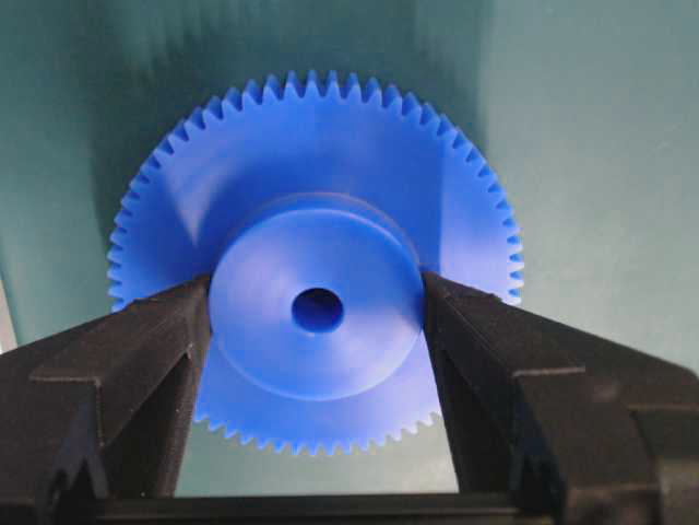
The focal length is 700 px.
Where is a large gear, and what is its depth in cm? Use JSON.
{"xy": [314, 191], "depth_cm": 16.2}
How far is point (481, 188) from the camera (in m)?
0.163
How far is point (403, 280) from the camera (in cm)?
16.1
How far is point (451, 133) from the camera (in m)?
0.159
